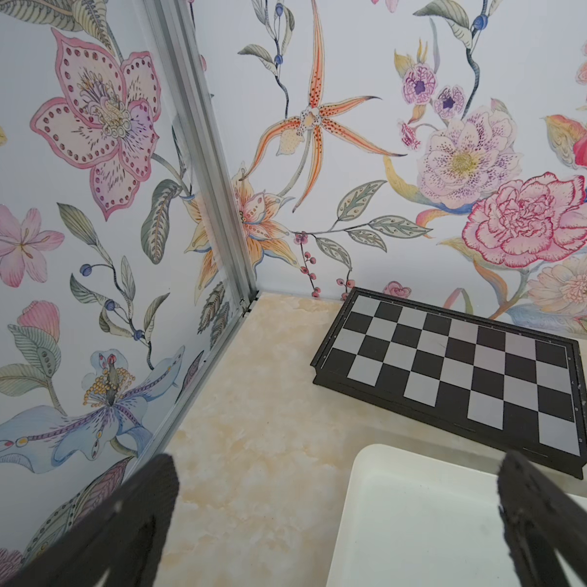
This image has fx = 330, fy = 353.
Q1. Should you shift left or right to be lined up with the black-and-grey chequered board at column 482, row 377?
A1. right

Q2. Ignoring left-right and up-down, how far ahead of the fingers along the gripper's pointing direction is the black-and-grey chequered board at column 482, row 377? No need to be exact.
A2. 24 cm

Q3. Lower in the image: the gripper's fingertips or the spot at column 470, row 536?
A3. the spot at column 470, row 536

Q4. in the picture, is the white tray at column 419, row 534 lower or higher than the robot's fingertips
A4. lower

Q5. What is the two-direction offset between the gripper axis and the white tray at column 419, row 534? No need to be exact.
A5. 8 cm right, 25 cm down

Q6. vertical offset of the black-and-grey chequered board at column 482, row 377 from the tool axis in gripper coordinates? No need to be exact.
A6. 18 cm down

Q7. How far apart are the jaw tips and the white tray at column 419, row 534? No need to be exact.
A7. 28 cm

